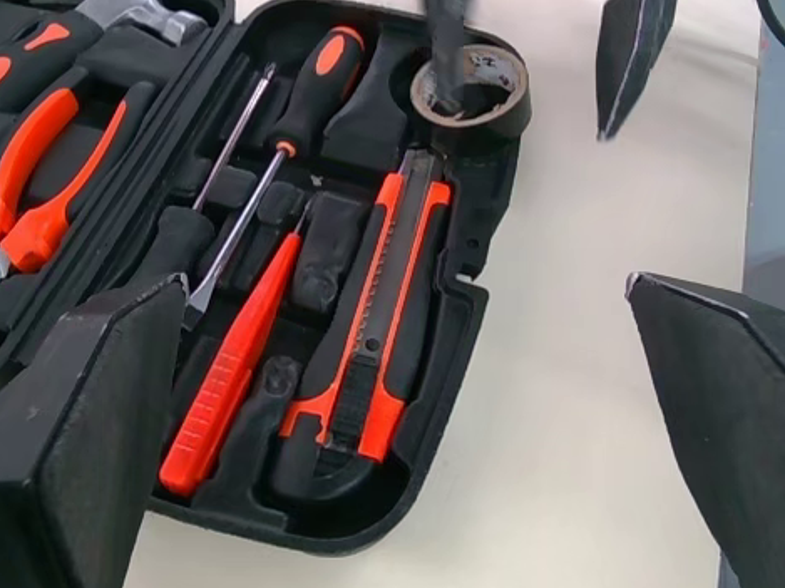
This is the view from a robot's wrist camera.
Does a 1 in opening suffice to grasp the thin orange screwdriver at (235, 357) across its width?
yes
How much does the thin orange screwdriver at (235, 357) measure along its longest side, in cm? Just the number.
10.4
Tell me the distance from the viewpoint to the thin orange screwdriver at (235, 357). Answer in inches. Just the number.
8.9
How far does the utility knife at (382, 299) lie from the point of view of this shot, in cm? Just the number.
24.2
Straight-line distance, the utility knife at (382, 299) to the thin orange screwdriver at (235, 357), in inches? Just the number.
2.2
